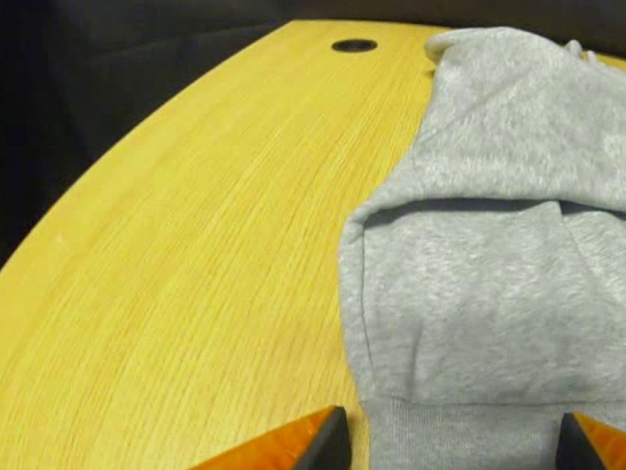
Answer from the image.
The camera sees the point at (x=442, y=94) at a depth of 272 mm.
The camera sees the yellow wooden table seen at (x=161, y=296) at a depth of 205 mm.
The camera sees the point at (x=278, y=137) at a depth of 306 mm.
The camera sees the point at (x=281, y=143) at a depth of 298 mm.
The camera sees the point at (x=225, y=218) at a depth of 243 mm.
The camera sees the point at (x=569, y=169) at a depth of 199 mm.
